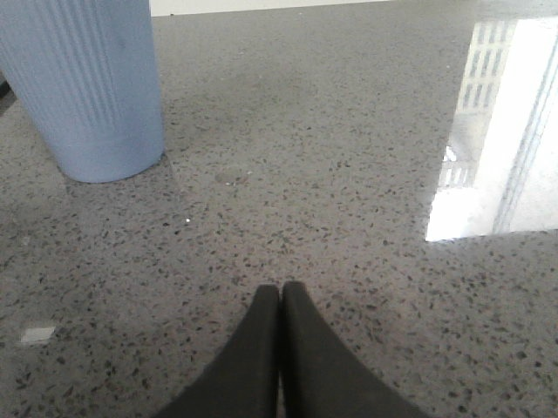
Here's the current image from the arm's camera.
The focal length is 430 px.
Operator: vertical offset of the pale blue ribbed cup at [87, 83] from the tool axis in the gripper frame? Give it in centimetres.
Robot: 5.3 cm up.
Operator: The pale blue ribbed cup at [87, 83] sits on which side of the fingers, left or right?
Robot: Left.
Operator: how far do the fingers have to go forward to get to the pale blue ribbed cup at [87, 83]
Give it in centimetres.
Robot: Approximately 9.8 cm.
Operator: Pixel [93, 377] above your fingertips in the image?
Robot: No.
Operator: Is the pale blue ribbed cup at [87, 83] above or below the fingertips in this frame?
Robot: Above.
